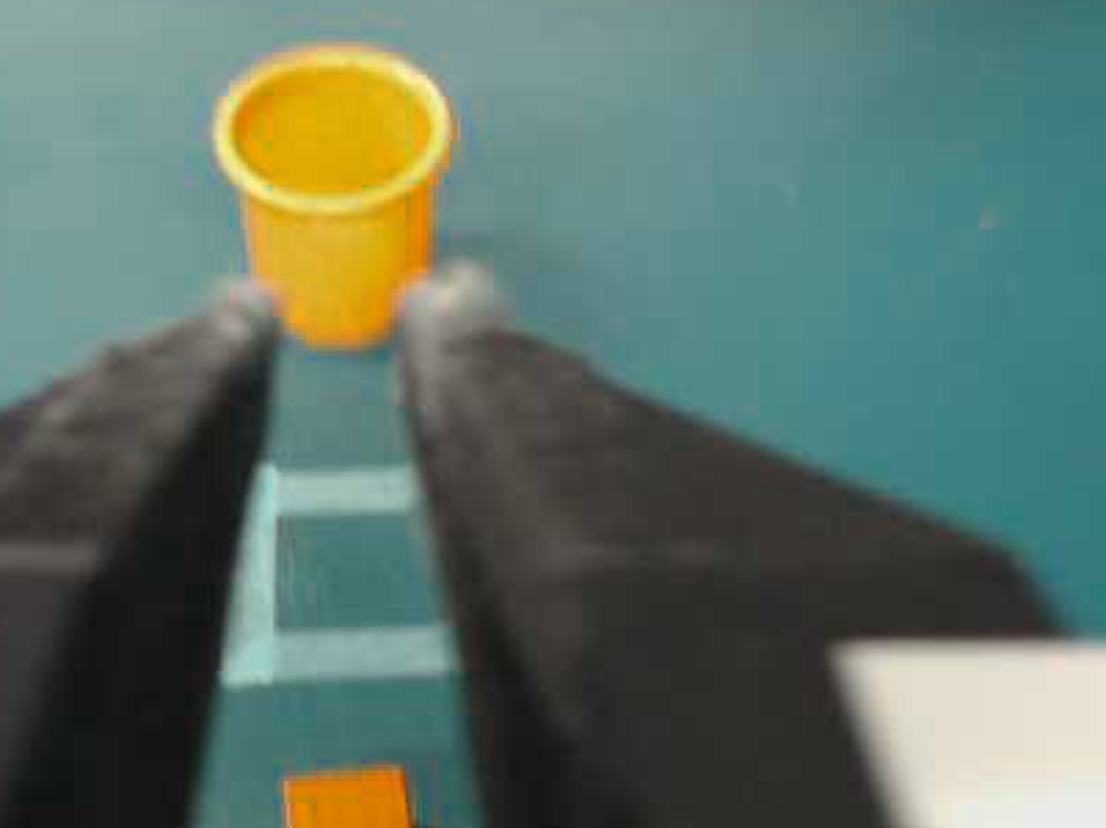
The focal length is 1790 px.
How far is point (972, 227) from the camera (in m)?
0.502
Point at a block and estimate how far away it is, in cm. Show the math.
Location: (348, 818)
Opposite edges: (286, 819), (410, 813)
Size in pixels = √((410 - 286)² + (819 - 813)²) = 124 px
Actual size ≈ 2.5 cm
Depth = focal length · actual size / size in pixels = 1790 · 2.5 / 124 = 36.1 cm
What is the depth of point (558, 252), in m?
0.499
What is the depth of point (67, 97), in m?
0.547
